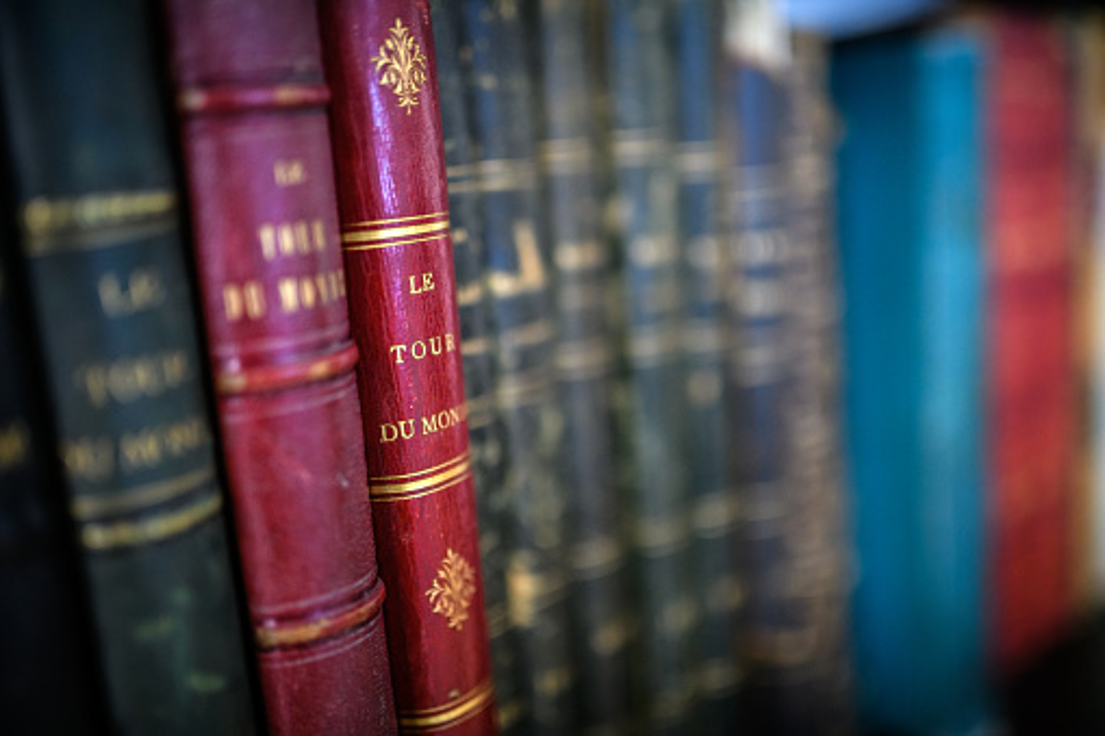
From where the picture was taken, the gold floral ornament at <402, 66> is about 32.4 cm away.
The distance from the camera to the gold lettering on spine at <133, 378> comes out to 27.6 cm.
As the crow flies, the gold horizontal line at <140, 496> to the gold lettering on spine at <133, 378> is 3.6 cm.
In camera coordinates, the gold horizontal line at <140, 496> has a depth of 27.9 cm.
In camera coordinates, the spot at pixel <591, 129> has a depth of 43.5 cm.
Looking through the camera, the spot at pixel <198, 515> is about 29.0 cm away.
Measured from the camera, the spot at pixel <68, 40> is 26.0 cm away.
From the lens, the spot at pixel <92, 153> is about 26.4 cm away.
